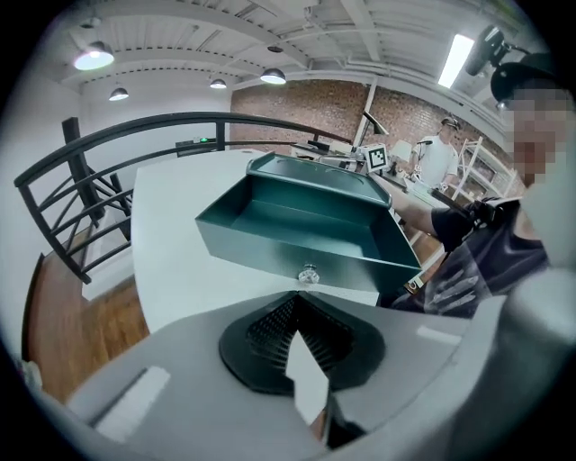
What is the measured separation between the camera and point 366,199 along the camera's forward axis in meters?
0.191

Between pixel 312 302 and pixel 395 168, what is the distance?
5.111 ft

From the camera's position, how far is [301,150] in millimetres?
1222

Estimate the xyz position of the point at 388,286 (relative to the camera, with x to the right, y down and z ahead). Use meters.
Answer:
(0.132, 0.078, 0.150)

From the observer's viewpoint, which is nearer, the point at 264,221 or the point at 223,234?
the point at 223,234

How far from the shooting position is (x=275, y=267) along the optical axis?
0.520ft

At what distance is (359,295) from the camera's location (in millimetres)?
161

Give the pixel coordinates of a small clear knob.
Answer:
(309, 273)

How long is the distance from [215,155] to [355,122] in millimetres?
2831

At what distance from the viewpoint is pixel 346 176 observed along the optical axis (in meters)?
0.249

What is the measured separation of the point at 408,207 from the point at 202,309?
0.564 m

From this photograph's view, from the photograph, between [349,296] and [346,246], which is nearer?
[349,296]

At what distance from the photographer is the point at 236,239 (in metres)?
0.136

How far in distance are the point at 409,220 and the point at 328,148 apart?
122.6cm

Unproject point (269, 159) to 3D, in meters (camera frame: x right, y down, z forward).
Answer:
(-0.040, -0.137, 0.250)

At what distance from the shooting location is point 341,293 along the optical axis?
0.538 ft

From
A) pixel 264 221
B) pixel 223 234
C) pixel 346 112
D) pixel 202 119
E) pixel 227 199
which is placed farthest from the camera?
pixel 346 112

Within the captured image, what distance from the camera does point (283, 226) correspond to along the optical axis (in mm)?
231
